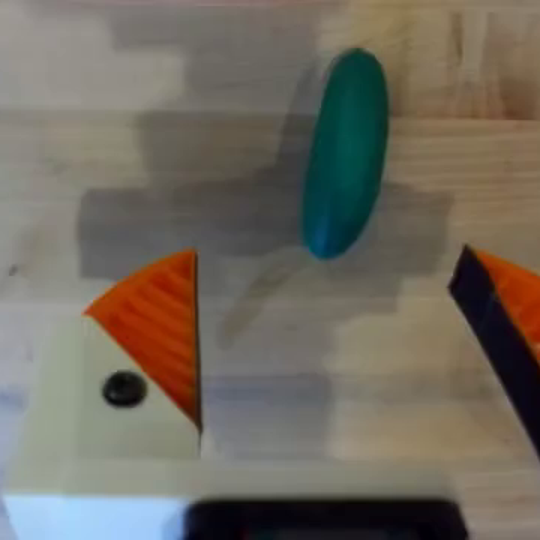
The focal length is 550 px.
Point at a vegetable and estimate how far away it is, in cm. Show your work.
Position in the image: (347, 150)
Edges: (326, 258), (368, 51)
Apparent size = √((368 - 326)² + (258 - 51)²) = 211 px
Physical size ≈ 9.1 cm
Depth = focal length · physical size / apparent size = 550 · 9.1 / 211 = 23.7 cm
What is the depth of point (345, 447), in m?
0.306
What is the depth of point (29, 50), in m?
0.241
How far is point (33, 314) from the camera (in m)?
0.271
